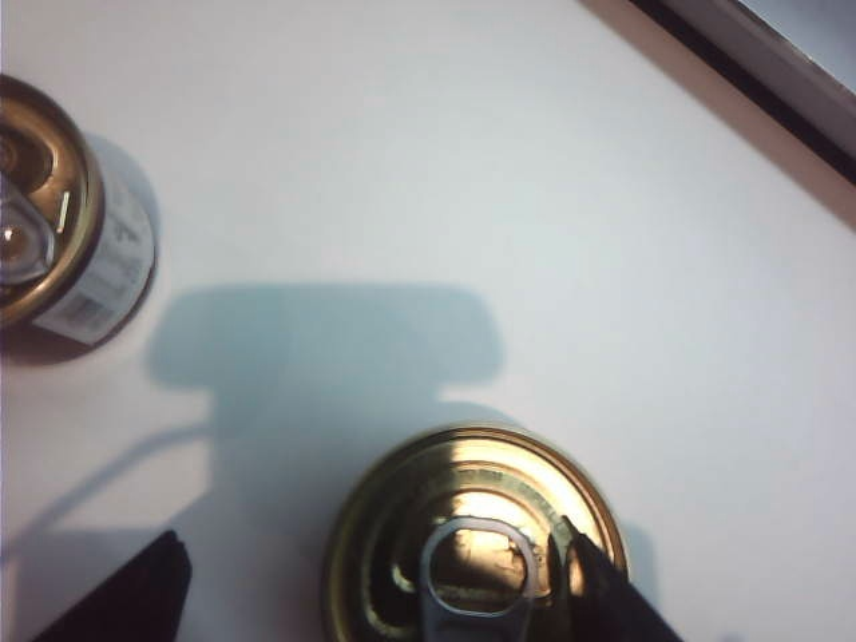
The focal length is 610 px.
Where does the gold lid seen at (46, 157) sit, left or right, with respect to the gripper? Left, no doubt.
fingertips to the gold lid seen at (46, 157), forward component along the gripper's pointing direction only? Approximately 5.5 centimetres.
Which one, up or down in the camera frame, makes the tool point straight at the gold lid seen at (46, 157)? Move up in the image.
